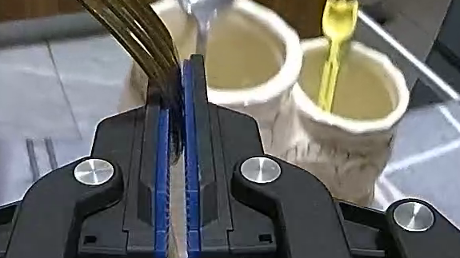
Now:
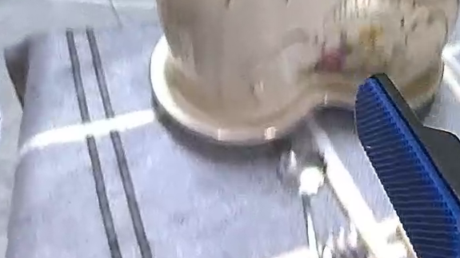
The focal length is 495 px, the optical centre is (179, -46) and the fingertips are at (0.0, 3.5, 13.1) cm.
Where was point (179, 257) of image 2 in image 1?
out of view
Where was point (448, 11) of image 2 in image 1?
[379, 160]
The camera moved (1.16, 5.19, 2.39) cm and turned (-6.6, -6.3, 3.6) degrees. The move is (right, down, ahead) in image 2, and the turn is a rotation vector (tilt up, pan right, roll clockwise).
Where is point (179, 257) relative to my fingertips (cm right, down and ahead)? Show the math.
In image 1: out of view, so can't triangulate
Depth ≈ 21.0 cm
Right of the camera ≈ 0.0 cm
Down from the camera ≈ 14.9 cm
From the fingertips = (right, down, depth) - fingertips = (0.0, 14.9, 21.0) - (0.0, 3.5, 13.1) = (0.0, 11.4, 7.9) cm
Between the fingers? no
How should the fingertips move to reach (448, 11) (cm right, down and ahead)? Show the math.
In image 1: (379, 160)
Lens distortion: too large to triangulate
Depth ≈ 22.9 cm
Right of the camera ≈ 14.0 cm
Down from the camera ≈ 3.0 cm
From the fingertips = (right, down, depth) - fingertips = (14.0, 3.0, 22.9) - (0.0, 3.5, 13.1) = (14.0, -0.5, 9.8) cm
Between the fingers? no
